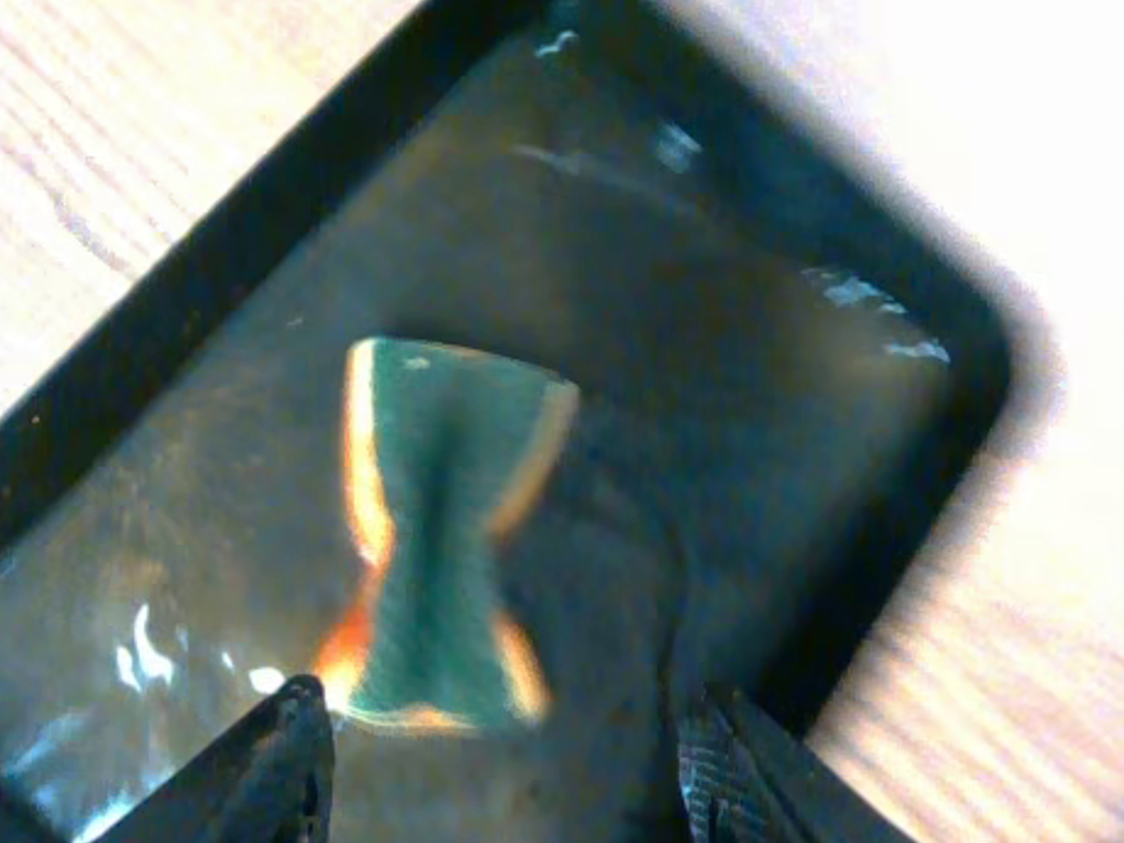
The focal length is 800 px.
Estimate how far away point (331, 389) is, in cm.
21.5
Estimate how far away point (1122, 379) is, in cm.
26.9
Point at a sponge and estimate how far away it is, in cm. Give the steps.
Pixel: (460, 414)
Endpoints: (426, 731), (464, 351)
Span in the image = sqrt((464 - 426)**2 + (731 - 351)**2) = 382 px
Physical span ~ 8.8 cm
Distance from the camera = focal length * physical span / span in the image = 800 * 8.8 / 382 = 18.4 cm
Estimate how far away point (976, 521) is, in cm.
24.9
